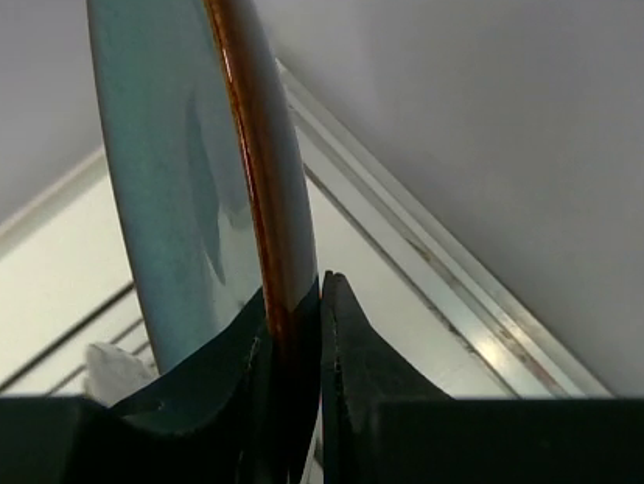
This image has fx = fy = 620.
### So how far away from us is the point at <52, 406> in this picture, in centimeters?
3.5 centimeters from the camera.

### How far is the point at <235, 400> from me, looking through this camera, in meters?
It's roughly 0.076 meters from the lens.

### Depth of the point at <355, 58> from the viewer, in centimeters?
The camera is 46.9 centimeters from the point at <355, 58>.

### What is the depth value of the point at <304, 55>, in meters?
Its depth is about 0.576 meters.

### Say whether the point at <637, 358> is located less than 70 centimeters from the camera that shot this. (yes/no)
yes

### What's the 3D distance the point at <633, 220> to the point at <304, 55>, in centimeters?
My estimate is 37.4 centimeters.

